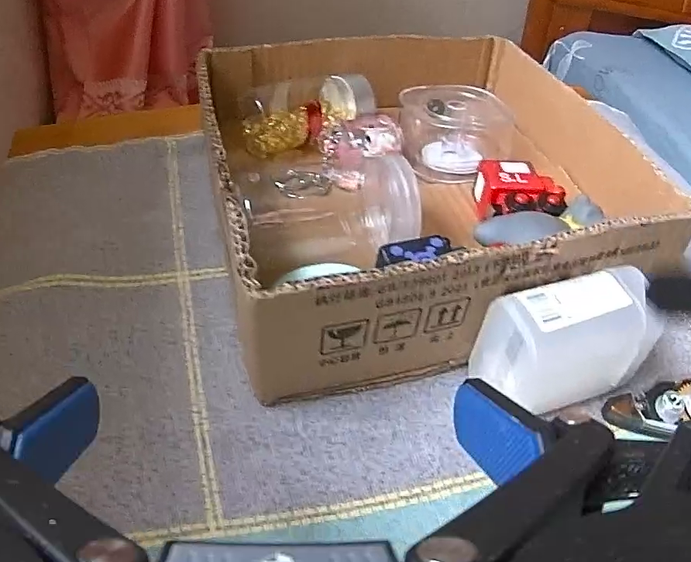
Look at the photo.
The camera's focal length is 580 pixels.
**Question:** Estimate how far from the lens pixel (262, 162) is. Report lengths in cm.
**Answer:** 37.4

**Question:** Is pixel (493, 263) nearer than 10 cm to the camera or not?
**Answer:** No.

**Question:** Give the depth of pixel (224, 201) relative to the camera. Report lengths in cm.
**Answer:** 24.7

**Question:** Estimate how far from the lens pixel (12, 249) is. Report lengths in cm.
**Answer:** 31.1

**Question:** What distance separates pixel (594, 367) from the camera, in cm?
**Answer:** 24.6

**Question:** Report the depth value at pixel (687, 339). Report lengths in cm.
**Answer:** 31.8

**Question:** Could you estimate how far pixel (242, 436) is from the camera, in cm?
**Answer:** 25.1

**Question:** how far away is pixel (687, 339) from pixel (594, 367)
Report lengths in cm.
**Answer:** 12.6

